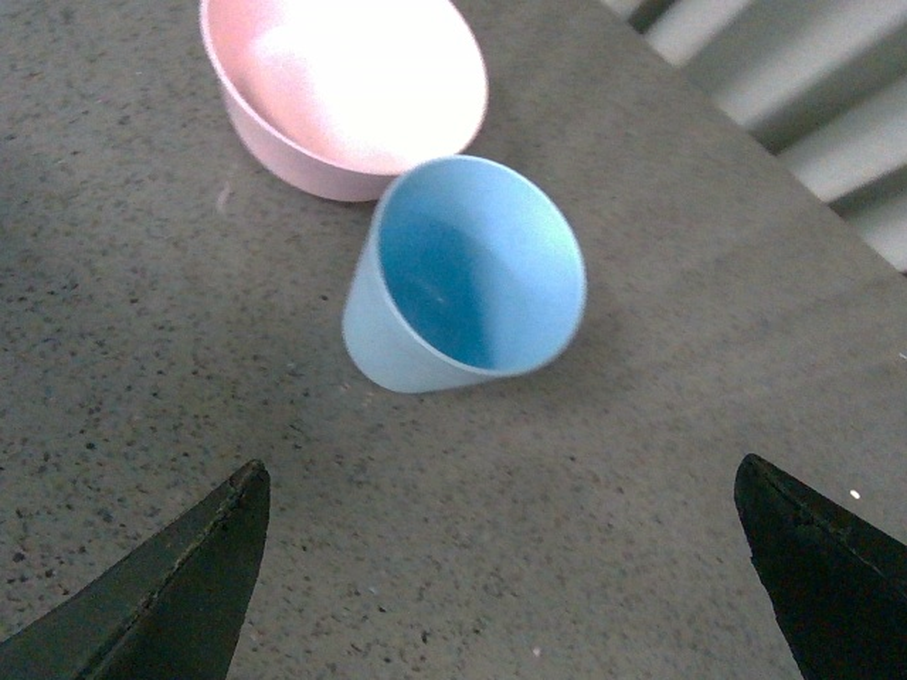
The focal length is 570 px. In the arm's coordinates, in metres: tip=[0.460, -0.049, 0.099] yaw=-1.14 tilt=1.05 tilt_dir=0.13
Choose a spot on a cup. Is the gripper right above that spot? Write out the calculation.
Cup: at (464, 258)
Spot straight below the gripper: (303, 546)
Offset right in the image: about 0.039 m
Offset up in the image: about 0.111 m
Image right, in the arm's axes = (cos(yaw), sin(yaw)) = (cos(-1.14), sin(-1.14)) = (0.418, -0.909)
Image up, in the arm's axes = (-sin(yaw), cos(yaw)) = (0.909, 0.418)
Move = offset right * image right + offset up * image up = 0.039 * (0.418, -0.909) + 0.111 * (0.909, 0.418) = (0.117, 0.011) m
Goal = tip + move = (0.460, -0.049) + (0.117, 0.011) = (0.577, -0.038) m
Length of the move = sqrt(0.117^2 + 0.011^2) = 0.118 m
Lined up (within 0.02 m)? 0.118 >= 0.02, so no
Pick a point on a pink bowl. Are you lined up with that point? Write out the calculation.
Pink bowl: at (347, 92)
Spot straight below the gripper: (303, 546)
Offset right in the image: about -0.011 m, ignoring height (the point only appears right of the landing spot because of the viewpoint)
Offset up in the image: about 0.209 m
Image right, in the arm's axes = (cos(yaw), sin(yaw)) = (cos(-1.14), sin(-1.14)) = (0.418, -0.909)
Image up, in the arm's axes = (-sin(yaw), cos(yaw)) = (0.909, 0.418)
Move = offset right * image right + offset up * image up = -0.011 * (0.418, -0.909) + 0.209 * (0.909, 0.418) = (0.185, 0.097) m
Goal = tip + move = (0.460, -0.049) + (0.185, 0.097) = (0.645, 0.048) m
Length of the move = sqrt(0.185^2 + 0.097^2) = 0.209 m
Lined up (within 0.02 m)? 0.209 >= 0.02, so no
